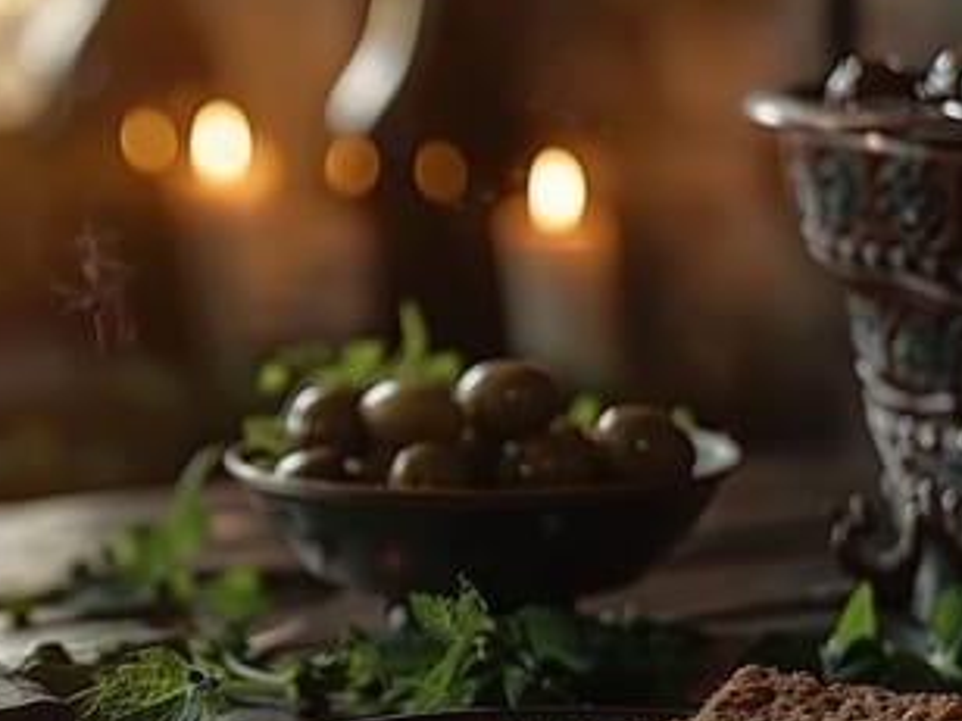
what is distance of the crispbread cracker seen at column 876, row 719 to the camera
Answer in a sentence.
The distance from the camera to the crispbread cracker seen at column 876, row 719 is 110 centimeters.
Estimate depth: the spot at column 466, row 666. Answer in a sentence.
The depth at the spot at column 466, row 666 is 122 centimeters.
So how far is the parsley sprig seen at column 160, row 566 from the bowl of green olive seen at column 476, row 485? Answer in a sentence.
From the parsley sprig seen at column 160, row 566 to the bowl of green olive seen at column 476, row 485 it is 15 centimeters.
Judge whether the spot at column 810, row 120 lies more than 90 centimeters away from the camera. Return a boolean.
true
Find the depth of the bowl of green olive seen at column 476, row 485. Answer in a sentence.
From where the picture was taken, the bowl of green olive seen at column 476, row 485 is about 130 centimeters away.
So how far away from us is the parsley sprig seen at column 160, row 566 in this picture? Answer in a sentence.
The parsley sprig seen at column 160, row 566 has a depth from the camera of 141 centimeters.
